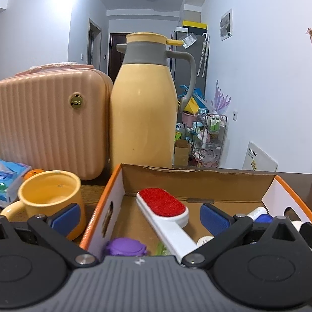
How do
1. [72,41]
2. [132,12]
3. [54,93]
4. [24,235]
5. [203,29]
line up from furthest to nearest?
[132,12] → [203,29] → [72,41] → [54,93] → [24,235]

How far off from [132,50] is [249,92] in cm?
141.7

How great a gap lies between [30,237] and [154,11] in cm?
476.8

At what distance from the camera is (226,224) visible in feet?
0.337

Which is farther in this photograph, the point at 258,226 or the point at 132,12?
the point at 132,12

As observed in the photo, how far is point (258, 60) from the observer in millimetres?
1196

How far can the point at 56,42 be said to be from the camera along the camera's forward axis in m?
1.982

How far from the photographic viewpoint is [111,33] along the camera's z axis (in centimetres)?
377.3

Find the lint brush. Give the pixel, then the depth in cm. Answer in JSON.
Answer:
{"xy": [163, 207], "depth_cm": 25.4}

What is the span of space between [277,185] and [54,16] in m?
3.019

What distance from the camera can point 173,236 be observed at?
0.631ft

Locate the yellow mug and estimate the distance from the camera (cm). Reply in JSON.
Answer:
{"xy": [51, 197], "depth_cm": 27.0}

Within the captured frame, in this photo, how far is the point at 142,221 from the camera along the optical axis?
299 millimetres

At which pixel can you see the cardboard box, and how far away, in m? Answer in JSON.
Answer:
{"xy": [194, 174], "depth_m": 0.343}

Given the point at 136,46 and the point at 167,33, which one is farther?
the point at 167,33

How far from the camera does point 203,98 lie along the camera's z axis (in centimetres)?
273.0

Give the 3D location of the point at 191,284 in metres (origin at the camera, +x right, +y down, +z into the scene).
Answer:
(0.011, 0.039, 0.047)

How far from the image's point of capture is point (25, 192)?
0.731 feet

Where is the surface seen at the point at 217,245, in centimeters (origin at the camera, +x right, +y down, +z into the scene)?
(2.7, 3.7, 7.0)

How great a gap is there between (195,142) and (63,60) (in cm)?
205.9
